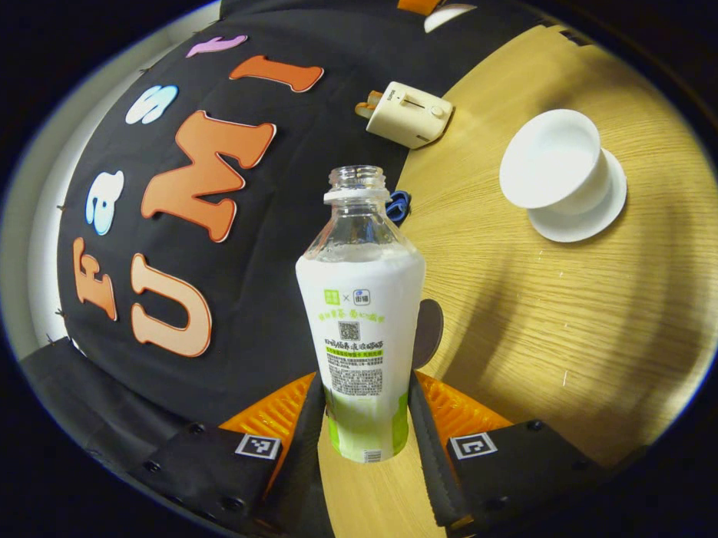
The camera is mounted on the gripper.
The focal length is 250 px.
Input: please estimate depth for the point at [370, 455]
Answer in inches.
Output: about 4.4 in
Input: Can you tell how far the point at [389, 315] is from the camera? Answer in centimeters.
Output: about 9.4 cm
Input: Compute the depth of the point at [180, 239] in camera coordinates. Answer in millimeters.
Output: about 521 mm
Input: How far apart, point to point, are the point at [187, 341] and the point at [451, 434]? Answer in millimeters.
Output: about 751 mm
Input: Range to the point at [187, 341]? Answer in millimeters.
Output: about 566 mm
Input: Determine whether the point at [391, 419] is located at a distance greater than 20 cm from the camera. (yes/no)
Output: no
